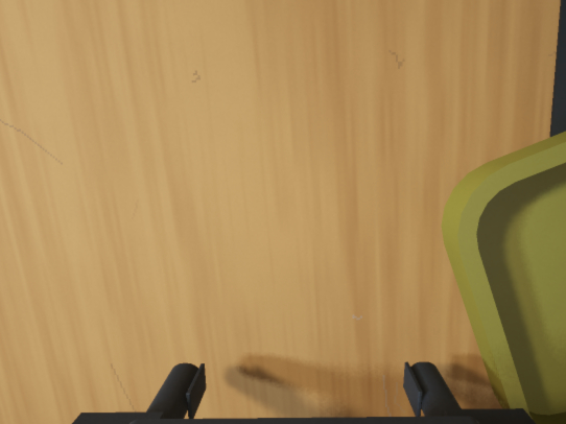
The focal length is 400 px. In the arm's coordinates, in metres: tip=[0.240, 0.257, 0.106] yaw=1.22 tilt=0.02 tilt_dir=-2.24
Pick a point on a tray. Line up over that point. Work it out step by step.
Tray: pixel (562, 277)
Spot straight below the gripper: (306, 353)
Gap right in the image ~ 0.089 m
Gap up in the image ~ 0.031 m
Image right, in the arm's axes = (cos(yaw), sin(yaw)) = (cos(1.22), sin(1.22)) = (0.344, 0.939)
Image up, in the arm's axes = (-sin(yaw), cos(yaw)) = (-0.939, 0.344)
Move = gap right * image right + gap up * image up = 0.089 * (0.344, 0.939) + 0.031 * (-0.939, 0.344) = (0.002, 0.094) m
Goal = tip + move = (0.240, 0.257) + (0.002, 0.094) = (0.242, 0.351) m
Length of the move = sqrt(0.002**2 + 0.094**2) = 0.094 m
Lined up already (within 0.02 m)? 0.094 >= 0.02, so no
